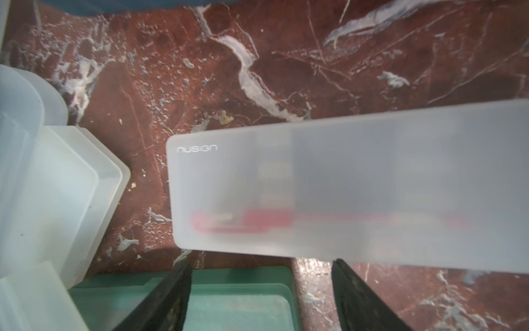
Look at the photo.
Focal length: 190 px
### I'm trying to aim at the separate white case @ x=343, y=186 — tell me the sideways and up/down shift.
Right by 45 millimetres / up by 32 millimetres.

### how far do I still have to push forward to be even with the separate white case @ x=343, y=186
~23 millimetres.

